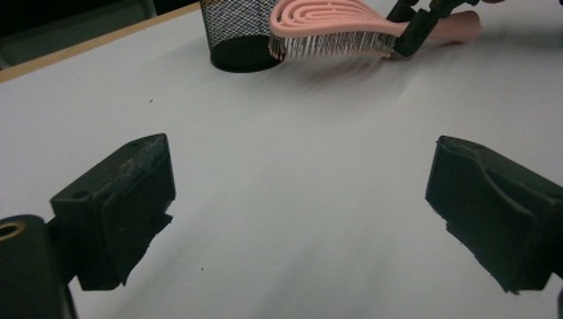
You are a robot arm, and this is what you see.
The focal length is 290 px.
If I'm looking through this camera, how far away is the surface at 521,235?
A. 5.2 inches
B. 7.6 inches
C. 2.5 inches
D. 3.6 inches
C
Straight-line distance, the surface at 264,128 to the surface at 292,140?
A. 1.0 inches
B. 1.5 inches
A
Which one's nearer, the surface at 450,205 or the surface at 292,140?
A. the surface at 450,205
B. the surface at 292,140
A
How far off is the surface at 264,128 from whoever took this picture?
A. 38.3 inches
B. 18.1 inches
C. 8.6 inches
C
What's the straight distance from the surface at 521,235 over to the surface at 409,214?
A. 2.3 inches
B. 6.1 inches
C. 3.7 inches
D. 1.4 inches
C
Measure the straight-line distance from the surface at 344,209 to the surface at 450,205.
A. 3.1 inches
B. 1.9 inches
A
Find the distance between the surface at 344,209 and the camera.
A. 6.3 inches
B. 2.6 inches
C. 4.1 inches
A
